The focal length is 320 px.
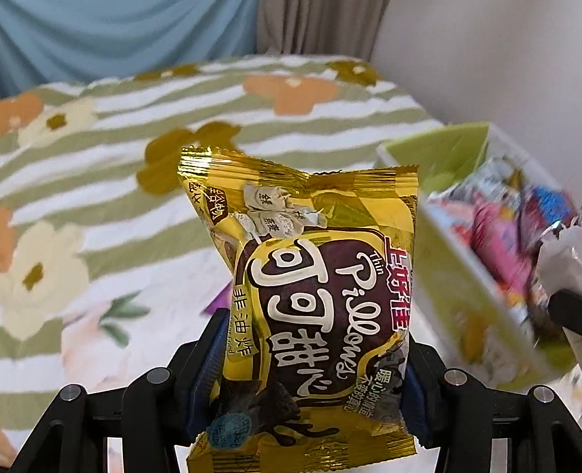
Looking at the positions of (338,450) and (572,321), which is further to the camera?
(572,321)

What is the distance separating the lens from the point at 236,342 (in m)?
0.081

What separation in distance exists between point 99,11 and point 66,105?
49.9cm

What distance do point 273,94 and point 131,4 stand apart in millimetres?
795

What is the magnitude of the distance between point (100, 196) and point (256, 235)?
0.692 meters

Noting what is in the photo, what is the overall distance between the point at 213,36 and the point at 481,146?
1.252m

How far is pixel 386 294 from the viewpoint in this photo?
81mm

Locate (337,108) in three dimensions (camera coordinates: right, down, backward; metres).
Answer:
(0.139, -0.391, -0.909)

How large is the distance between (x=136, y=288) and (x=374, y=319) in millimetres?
532

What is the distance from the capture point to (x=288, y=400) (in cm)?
8.0

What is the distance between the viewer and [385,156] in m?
0.313

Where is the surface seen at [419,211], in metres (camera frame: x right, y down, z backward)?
(0.124, -0.024, -0.287)

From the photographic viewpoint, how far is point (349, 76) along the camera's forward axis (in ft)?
3.559

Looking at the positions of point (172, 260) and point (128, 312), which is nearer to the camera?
point (128, 312)

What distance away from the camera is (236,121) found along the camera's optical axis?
0.798 m

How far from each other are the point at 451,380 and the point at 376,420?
0.092 feet

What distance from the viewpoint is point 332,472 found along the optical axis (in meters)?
0.232

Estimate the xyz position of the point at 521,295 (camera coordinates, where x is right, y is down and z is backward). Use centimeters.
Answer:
(25.1, 6.5, -27.6)

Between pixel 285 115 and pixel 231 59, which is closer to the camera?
pixel 285 115

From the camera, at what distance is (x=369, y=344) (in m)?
0.079

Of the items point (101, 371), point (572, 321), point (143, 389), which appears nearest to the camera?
point (143, 389)

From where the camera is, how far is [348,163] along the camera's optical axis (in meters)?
0.781

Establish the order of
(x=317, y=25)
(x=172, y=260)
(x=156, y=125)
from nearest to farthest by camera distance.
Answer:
(x=172, y=260)
(x=156, y=125)
(x=317, y=25)
